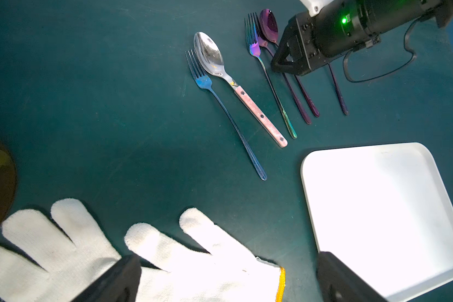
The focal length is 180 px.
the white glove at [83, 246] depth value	19.1 centimetres
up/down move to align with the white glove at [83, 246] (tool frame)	Down by 8.3 centimetres
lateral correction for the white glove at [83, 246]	Left
